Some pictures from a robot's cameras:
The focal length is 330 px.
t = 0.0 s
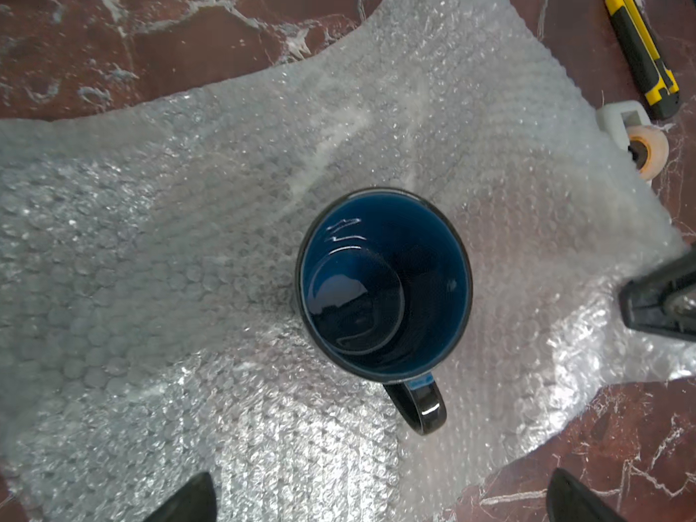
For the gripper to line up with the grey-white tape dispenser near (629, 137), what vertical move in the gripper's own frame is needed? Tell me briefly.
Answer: Nudge it 71 mm up.
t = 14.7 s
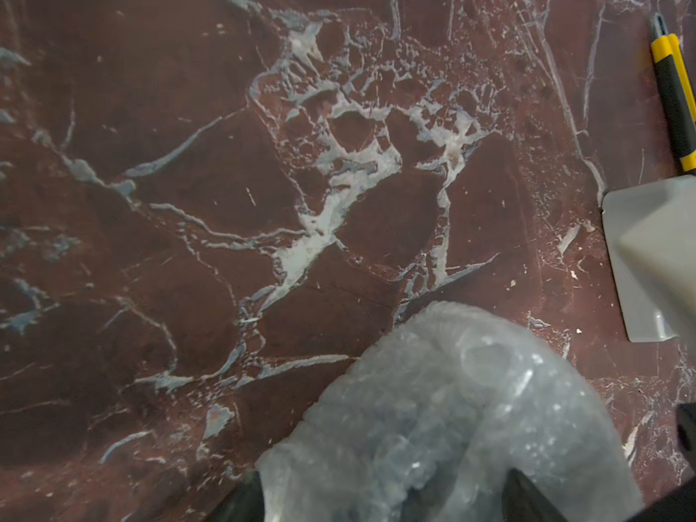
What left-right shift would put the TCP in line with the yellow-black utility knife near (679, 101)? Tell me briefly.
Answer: It's 291 mm to the right.
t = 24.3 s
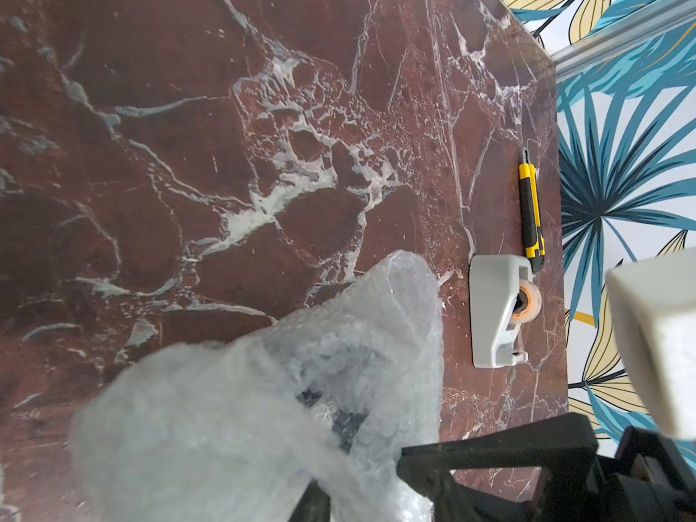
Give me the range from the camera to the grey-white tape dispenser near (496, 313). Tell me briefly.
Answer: Approximately 357 mm.
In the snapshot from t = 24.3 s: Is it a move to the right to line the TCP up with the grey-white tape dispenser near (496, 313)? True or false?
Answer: True.
